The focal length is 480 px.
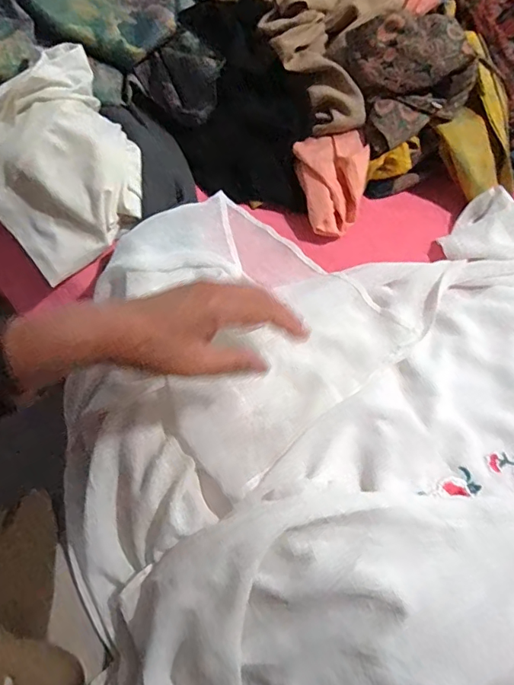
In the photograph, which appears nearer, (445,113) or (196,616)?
(196,616)

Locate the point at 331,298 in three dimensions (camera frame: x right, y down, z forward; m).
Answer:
(0.082, -0.048, 0.514)

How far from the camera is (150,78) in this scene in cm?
58.7

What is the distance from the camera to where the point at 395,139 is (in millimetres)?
542

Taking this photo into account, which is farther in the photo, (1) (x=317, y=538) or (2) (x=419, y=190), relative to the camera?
(2) (x=419, y=190)

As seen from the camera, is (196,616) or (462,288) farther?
(462,288)

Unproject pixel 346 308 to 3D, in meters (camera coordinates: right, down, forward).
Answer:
(0.097, -0.037, 0.508)

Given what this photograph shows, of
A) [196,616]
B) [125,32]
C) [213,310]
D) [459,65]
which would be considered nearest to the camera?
[213,310]

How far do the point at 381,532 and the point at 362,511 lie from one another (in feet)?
0.069

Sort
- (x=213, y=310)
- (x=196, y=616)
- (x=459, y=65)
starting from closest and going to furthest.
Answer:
(x=213, y=310), (x=196, y=616), (x=459, y=65)

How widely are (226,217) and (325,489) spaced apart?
0.317 m

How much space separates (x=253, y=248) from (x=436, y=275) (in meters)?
0.210

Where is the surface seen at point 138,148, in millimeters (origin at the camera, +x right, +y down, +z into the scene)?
(-132, -219, 530)

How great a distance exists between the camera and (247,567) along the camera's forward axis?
39.3cm

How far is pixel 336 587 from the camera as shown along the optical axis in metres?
0.381

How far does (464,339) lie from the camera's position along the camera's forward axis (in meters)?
0.497

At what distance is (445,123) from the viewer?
0.559 m

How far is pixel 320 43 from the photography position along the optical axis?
1.977 ft

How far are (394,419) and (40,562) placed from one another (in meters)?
0.350

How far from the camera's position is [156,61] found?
58.6 centimetres

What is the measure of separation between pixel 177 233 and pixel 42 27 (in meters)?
0.298

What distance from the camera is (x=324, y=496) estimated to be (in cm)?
41.1

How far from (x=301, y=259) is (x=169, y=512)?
0.295m
